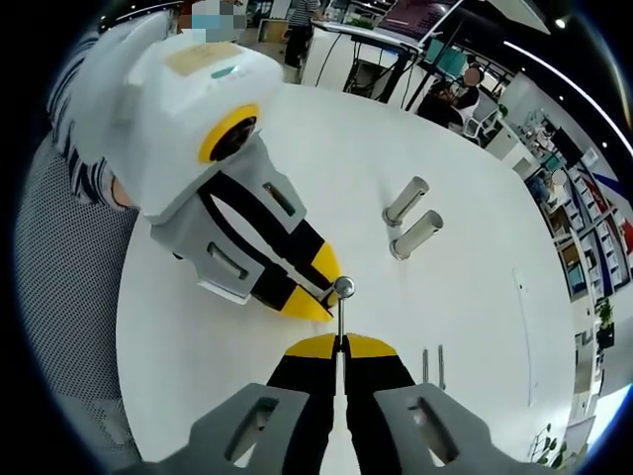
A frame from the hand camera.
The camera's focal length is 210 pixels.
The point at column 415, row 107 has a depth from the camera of 162.1 cm.
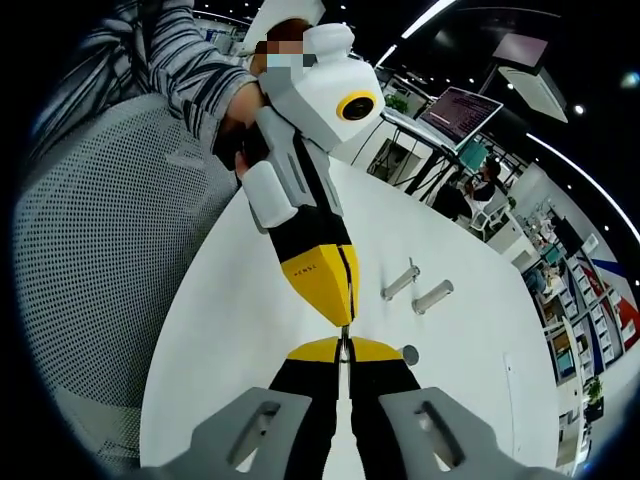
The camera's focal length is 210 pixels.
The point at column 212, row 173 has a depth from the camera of 23.2 cm.
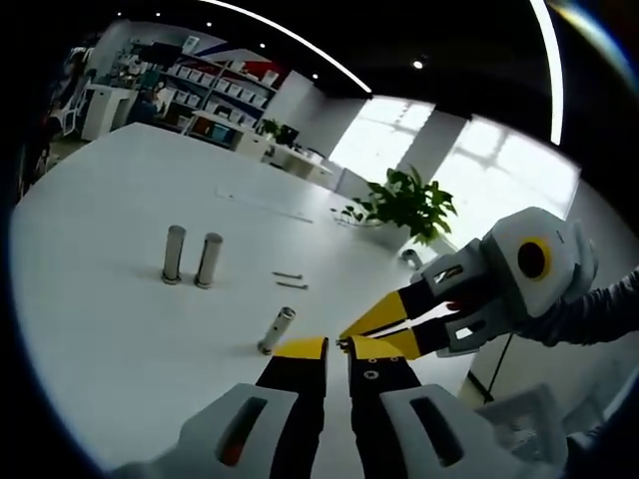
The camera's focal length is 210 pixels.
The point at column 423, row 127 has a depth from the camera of 269.0 cm.
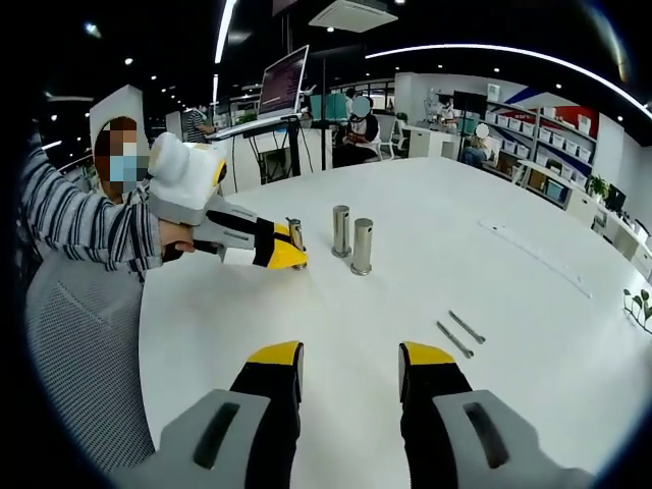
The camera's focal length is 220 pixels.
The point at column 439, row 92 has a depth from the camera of 410.1 cm.
